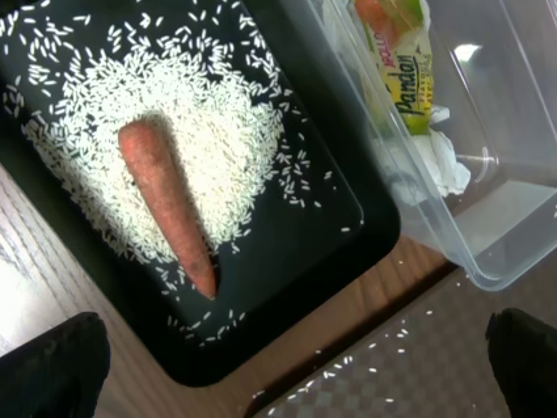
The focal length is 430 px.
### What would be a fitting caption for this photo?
A carrot resting on a bed of white grains in a black tray.

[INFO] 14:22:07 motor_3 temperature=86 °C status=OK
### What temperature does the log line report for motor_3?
The log line reports 86 °C for motor_3.

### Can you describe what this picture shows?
Seen from above, a carrot lies on scattered white rice-like grains in a black tray, beside a clear plastic container holding a yellow-green wrapper.

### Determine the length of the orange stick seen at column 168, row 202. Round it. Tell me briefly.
Probably 12cm.

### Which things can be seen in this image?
Carrot, white grains, black tray, clear plastic container, yellow-green wrapper

